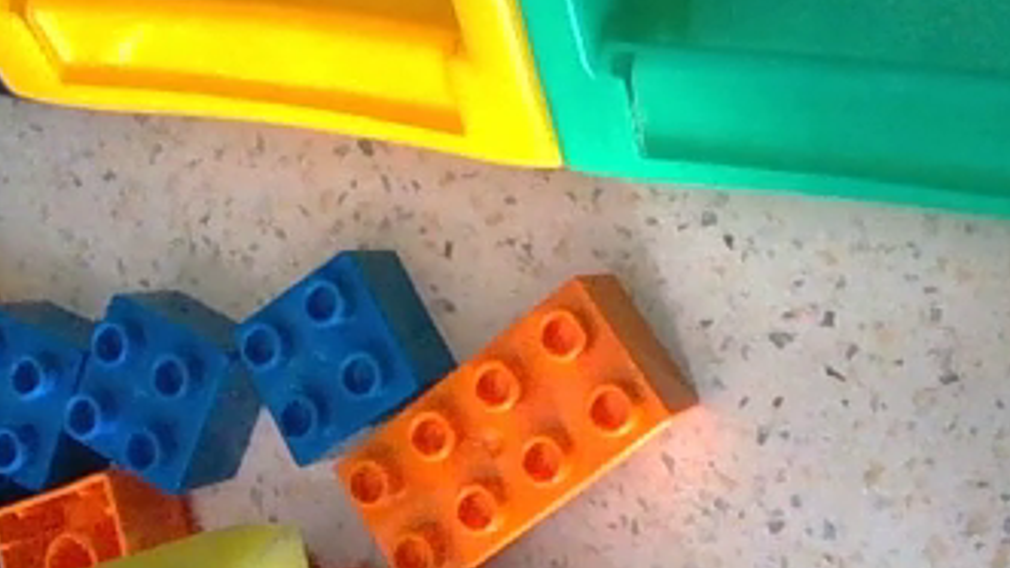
Operator: Suppose the blue brick at [346, 343] is rotated so it points at the orange lego at [575, 386]. Does it then point left or right in the camera's view?
(A) right
(B) left
Robot: A
Operator: If the box drawn around the orange lego at [575, 386] is expanded until it covers the blue brick at [346, 343] too, which vertical edge of the box stays where it was, the right or left one?
(A) left
(B) right
Robot: B
